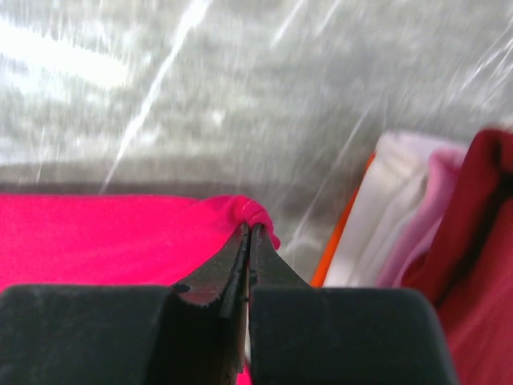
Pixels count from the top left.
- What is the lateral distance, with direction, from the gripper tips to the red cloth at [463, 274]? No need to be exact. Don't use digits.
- right eight centimetres
